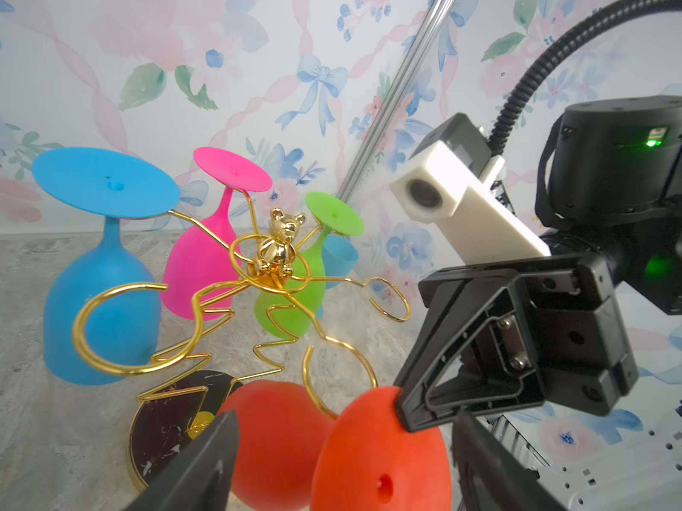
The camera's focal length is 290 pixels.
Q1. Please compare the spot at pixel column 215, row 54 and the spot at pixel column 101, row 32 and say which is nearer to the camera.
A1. The spot at pixel column 101, row 32

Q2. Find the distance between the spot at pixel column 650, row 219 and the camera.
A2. Around 16.9 centimeters

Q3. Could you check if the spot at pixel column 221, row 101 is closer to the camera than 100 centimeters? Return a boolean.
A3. True

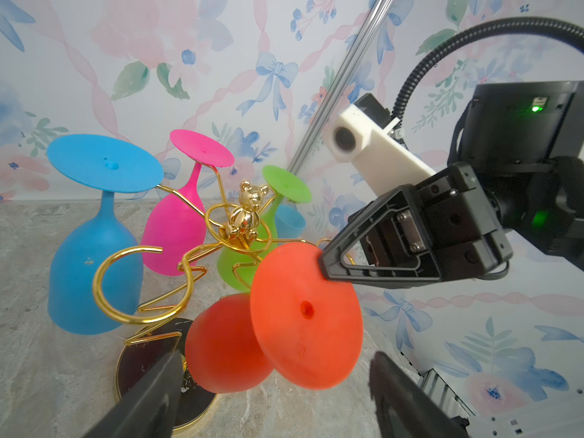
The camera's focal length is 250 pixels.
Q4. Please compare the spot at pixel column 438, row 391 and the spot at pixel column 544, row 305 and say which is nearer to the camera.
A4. The spot at pixel column 544, row 305

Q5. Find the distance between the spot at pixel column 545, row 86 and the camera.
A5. Around 17.7 centimeters

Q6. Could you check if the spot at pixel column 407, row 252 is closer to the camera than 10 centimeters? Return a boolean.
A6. False

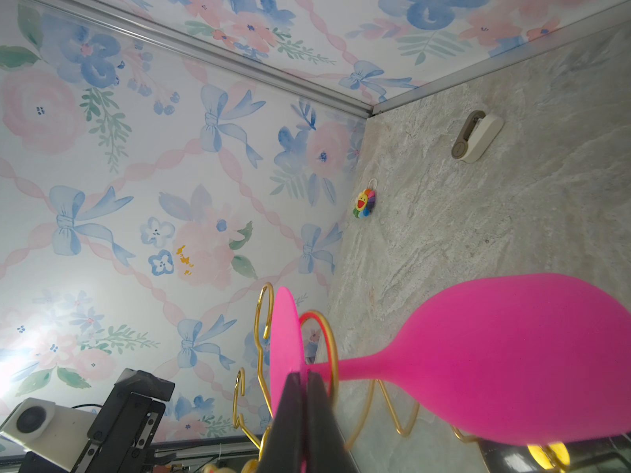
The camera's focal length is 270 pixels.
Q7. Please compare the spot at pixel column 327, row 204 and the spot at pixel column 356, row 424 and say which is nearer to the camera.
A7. The spot at pixel column 356, row 424

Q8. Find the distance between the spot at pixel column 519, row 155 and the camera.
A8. Around 34.2 centimeters

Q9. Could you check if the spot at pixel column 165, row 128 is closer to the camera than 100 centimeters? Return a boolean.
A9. True

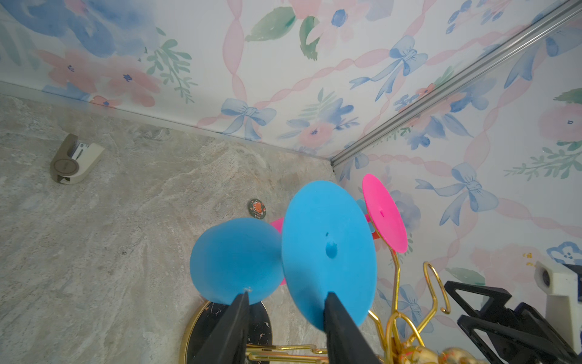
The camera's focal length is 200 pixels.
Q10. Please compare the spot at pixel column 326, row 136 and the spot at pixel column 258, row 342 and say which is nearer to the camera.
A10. The spot at pixel column 258, row 342

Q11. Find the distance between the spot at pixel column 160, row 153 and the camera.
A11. Around 38.3 centimeters

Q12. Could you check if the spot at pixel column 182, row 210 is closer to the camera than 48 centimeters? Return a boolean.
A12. True

